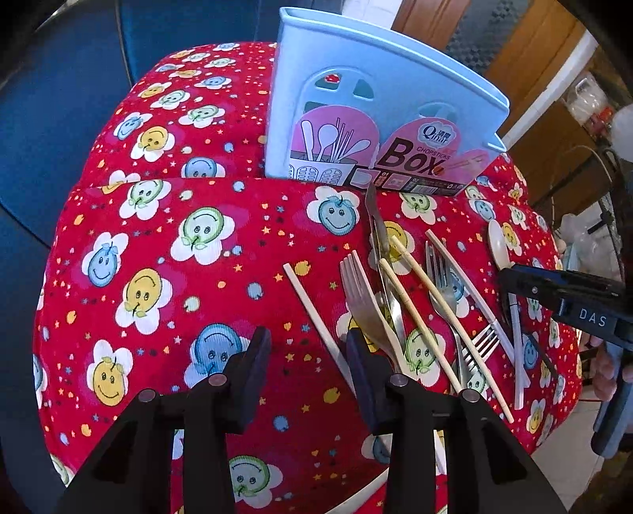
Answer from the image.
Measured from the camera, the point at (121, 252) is 12.1 cm away.
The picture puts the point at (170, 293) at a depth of 12.1 cm.
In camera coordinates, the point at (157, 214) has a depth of 13.5 cm.
